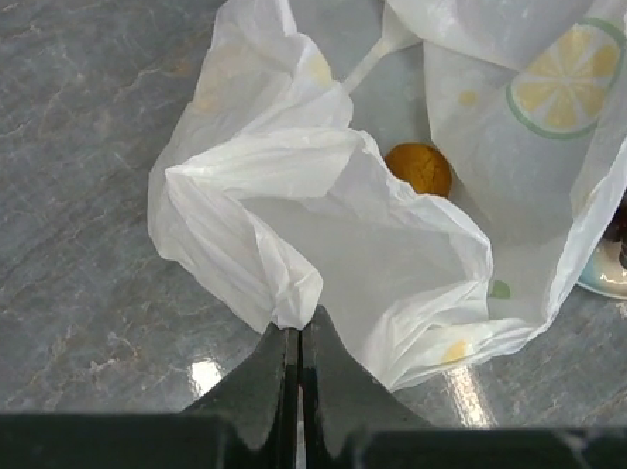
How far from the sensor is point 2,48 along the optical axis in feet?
1.475

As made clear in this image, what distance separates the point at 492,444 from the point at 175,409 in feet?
1.345

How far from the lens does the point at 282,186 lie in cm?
15.8

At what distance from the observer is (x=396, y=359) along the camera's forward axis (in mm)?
170

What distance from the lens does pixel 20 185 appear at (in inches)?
16.95

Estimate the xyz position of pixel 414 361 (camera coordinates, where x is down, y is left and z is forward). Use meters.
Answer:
(0.040, -0.032, 0.173)

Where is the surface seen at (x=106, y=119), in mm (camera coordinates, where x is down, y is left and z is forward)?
(-93, 167, 445)

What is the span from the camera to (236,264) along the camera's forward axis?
134mm

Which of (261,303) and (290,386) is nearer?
(290,386)

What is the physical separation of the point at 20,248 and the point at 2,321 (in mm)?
57

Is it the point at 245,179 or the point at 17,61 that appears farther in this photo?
the point at 17,61

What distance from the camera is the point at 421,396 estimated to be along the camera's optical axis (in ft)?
1.393

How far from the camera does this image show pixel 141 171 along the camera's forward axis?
1.442 feet

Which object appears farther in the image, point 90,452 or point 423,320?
point 423,320

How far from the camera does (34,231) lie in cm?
42.5

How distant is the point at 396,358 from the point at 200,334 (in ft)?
0.908

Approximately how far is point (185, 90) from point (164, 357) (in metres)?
0.214

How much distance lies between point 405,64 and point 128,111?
0.227m

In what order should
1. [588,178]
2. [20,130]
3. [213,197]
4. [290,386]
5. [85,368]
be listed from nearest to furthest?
[290,386], [213,197], [588,178], [85,368], [20,130]

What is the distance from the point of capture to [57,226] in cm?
42.7

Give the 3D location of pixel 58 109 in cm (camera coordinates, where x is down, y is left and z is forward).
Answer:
(-10.1, 20.6, 44.4)

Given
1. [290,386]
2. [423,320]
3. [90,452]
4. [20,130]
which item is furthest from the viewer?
[20,130]
